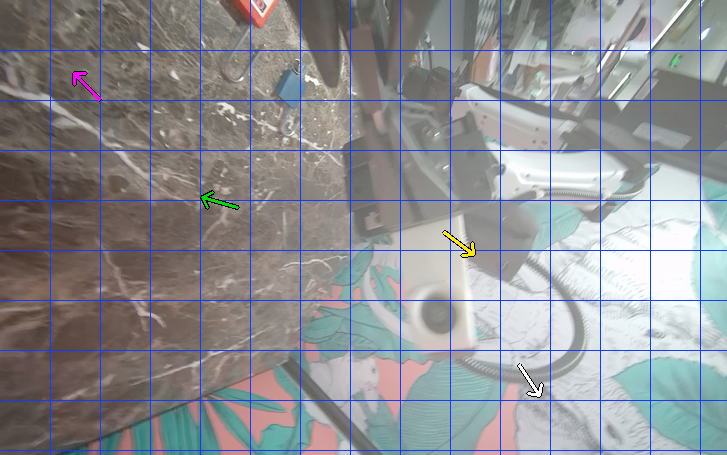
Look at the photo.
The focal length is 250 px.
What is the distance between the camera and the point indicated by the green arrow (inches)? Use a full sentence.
From the viewpoint of this photo, the point indicated by the green arrow is 12.7 inches away.

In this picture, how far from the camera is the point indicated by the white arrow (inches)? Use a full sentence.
In camera coordinates, the point indicated by the white arrow has a depth of 24.2 inches.

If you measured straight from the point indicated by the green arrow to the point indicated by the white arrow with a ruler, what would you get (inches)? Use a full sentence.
Taking depth into account, the point indicated by the green arrow and the point indicated by the white arrow are 31.9 inches apart.

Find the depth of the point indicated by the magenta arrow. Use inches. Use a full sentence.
Looking through the camera, the point indicated by the magenta arrow is about 7.6 inches away.

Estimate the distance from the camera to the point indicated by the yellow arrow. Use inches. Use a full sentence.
From the viewpoint of this photo, the point indicated by the yellow arrow is 9.2 inches away.

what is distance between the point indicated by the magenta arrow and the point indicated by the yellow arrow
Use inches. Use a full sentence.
Measured in 3D, the distance from the point indicated by the magenta arrow to the point indicated by the yellow arrow is 13.8 inches.

